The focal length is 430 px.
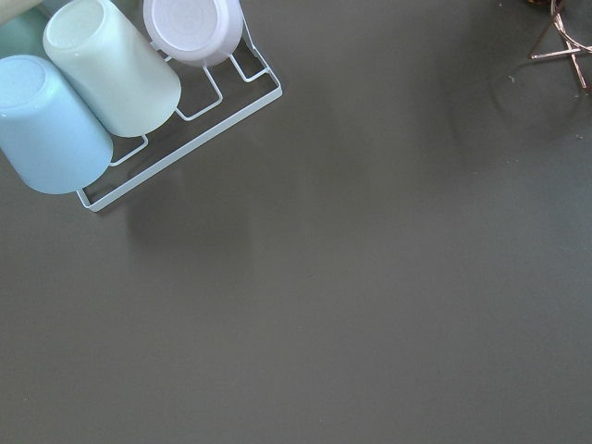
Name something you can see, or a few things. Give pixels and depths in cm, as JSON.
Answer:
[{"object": "cup rack", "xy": [185, 148], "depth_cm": 43.2}]

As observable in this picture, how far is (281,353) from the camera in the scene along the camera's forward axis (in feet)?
1.245

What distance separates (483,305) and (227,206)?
0.250 metres

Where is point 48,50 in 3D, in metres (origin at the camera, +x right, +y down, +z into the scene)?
(-0.168, -0.118, 0.291)

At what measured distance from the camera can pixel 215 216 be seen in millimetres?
418

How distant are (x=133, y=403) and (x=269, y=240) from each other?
7.44 inches

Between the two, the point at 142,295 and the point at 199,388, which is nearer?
the point at 199,388

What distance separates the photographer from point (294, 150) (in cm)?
42.6

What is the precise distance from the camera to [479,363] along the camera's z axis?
36.0 cm

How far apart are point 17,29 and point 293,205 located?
266 mm

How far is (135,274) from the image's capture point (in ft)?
1.355

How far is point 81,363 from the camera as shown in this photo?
397 mm

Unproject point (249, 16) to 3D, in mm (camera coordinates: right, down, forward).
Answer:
(-52, -229, 472)

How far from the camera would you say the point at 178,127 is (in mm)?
445

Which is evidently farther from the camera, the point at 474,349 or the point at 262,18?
the point at 262,18

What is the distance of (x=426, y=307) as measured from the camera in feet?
1.232

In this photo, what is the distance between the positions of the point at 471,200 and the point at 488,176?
29 mm
